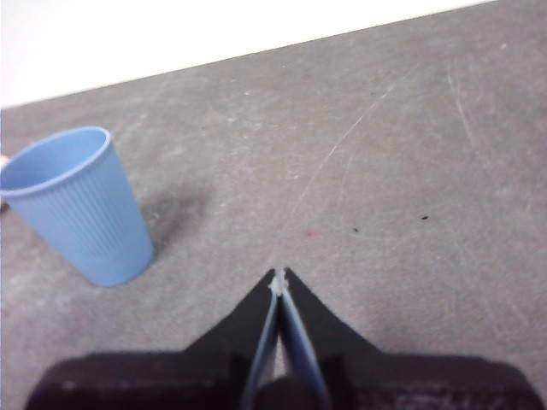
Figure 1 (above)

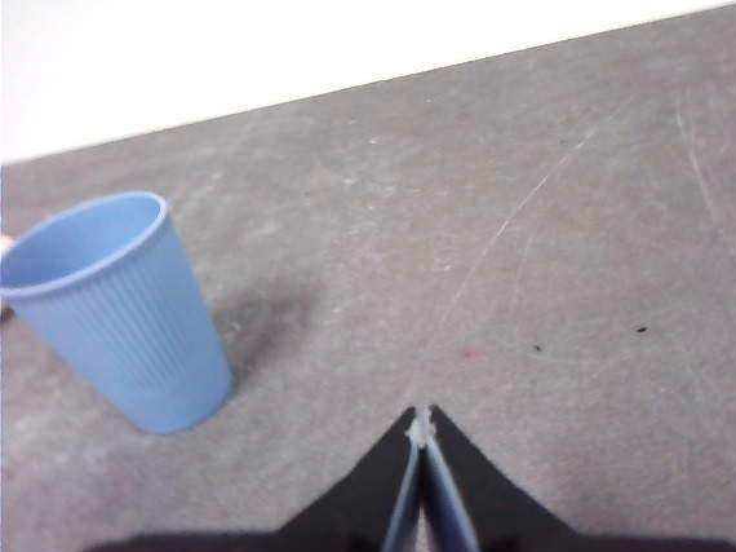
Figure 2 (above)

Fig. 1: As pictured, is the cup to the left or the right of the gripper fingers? left
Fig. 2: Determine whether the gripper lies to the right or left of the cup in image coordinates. right
